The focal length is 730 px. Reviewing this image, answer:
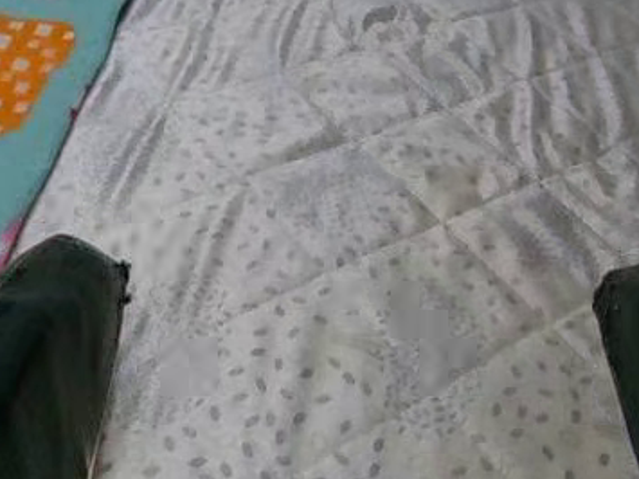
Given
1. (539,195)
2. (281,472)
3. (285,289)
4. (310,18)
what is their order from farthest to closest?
(310,18) > (539,195) > (285,289) > (281,472)

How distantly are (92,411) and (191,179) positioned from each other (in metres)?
0.411

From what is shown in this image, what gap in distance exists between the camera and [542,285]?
1.563ft

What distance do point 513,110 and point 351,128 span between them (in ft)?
0.471

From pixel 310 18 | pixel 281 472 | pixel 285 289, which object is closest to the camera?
pixel 281 472

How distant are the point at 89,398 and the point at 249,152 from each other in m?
0.438

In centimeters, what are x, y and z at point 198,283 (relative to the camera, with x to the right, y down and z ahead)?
(-7.1, 2.7, 43.4)

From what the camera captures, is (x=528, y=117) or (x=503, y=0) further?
(x=503, y=0)

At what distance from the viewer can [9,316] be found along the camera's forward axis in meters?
0.071

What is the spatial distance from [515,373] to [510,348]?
0.017 metres

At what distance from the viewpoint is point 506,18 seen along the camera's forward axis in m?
0.700

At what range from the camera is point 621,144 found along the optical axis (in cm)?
59.5

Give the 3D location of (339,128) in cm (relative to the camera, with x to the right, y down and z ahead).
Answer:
(1.4, -8.1, 55.0)

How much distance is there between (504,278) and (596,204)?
11.5cm

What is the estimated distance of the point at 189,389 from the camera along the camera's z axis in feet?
1.269

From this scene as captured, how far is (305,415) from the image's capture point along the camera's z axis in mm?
387

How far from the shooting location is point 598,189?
55.1 cm

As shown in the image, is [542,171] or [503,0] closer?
[542,171]

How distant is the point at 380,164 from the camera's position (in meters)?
0.531

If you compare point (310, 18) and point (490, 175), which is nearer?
point (490, 175)

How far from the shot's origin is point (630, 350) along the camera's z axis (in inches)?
3.71

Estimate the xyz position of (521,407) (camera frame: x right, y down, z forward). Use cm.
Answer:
(11.1, 9.4, 41.0)

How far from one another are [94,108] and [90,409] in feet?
1.531
